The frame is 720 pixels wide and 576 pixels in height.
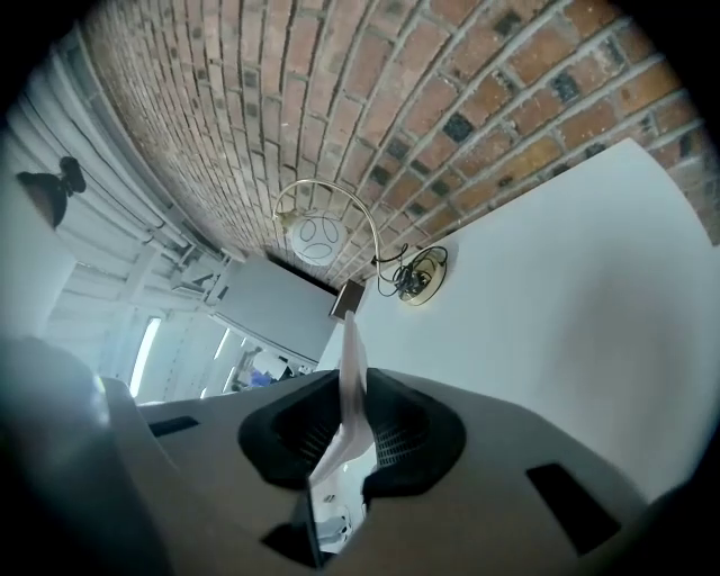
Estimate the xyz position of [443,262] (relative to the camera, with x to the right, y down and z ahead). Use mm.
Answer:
(189, -52, 355)

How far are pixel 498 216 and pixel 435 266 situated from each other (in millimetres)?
168

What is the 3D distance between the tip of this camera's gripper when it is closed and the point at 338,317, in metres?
0.69

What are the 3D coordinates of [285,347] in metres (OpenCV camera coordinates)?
(-0.491, 0.407, 1.051)

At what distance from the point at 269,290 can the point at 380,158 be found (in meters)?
1.07

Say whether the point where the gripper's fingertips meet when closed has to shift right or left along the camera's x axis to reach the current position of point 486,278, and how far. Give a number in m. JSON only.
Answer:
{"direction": "right", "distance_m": 0.226}

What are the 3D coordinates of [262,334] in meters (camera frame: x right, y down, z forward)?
(-0.633, 0.320, 1.016)

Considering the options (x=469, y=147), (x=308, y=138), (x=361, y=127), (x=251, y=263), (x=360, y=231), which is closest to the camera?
(x=469, y=147)

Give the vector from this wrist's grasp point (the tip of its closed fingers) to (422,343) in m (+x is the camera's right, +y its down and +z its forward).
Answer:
(0.136, 0.064, 0.220)

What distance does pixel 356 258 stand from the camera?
29.40 inches

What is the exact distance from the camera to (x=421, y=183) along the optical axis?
1.047 feet

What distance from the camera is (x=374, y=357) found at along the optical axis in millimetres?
464

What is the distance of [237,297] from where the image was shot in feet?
3.29

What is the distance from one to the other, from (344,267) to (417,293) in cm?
56.7

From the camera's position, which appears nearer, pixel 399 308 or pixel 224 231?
pixel 399 308

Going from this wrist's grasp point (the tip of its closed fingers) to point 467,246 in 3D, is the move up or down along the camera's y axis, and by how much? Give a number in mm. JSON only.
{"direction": "up", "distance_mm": 138}

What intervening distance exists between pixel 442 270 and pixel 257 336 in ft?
3.72

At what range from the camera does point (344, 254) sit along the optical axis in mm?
767

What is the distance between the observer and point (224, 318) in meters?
0.95

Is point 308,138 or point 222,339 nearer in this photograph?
point 308,138

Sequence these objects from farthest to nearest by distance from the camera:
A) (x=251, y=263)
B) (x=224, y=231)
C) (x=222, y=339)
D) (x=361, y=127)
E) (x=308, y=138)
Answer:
(x=222, y=339) → (x=224, y=231) → (x=251, y=263) → (x=308, y=138) → (x=361, y=127)

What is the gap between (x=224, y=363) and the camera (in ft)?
12.51

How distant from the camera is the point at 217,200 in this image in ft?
2.39

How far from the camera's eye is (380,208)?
43.4cm

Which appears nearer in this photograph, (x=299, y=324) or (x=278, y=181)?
(x=278, y=181)

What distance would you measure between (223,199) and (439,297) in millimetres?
1064

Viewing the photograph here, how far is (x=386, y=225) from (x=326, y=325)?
0.88 m
